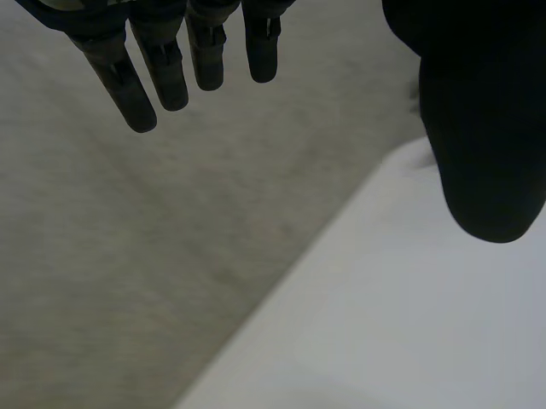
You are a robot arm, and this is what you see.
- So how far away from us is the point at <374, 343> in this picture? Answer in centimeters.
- 38.0 cm or so.
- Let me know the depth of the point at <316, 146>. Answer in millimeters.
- Depth: 867 mm.
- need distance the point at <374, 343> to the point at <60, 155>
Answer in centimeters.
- 57.6 cm or so.
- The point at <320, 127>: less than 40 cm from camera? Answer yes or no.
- no
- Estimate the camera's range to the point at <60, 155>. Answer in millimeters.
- About 573 mm.
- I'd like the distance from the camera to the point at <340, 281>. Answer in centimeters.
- 53.8 cm from the camera.
